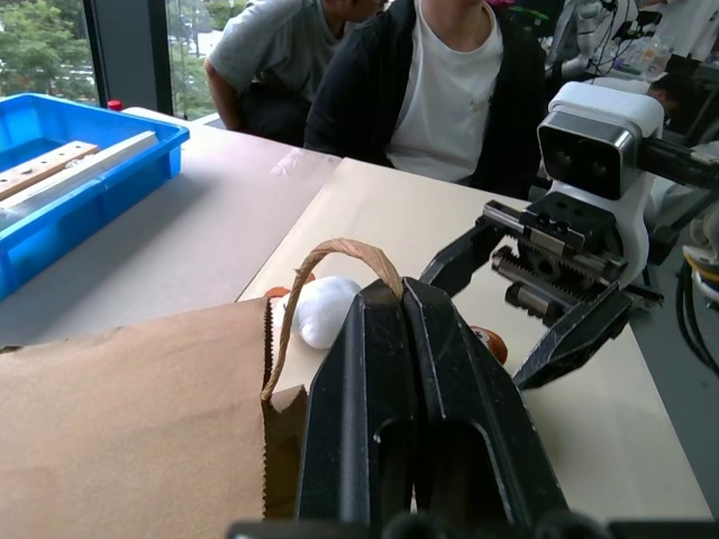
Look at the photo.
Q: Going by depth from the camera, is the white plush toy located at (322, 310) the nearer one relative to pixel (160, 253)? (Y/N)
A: Y.
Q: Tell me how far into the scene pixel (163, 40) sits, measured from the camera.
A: Approximately 121.1 cm.
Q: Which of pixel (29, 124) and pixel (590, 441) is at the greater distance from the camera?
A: Pixel (29, 124).
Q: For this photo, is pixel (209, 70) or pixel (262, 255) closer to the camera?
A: Pixel (262, 255).
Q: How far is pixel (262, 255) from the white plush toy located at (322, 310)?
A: Approximately 15.4 cm.
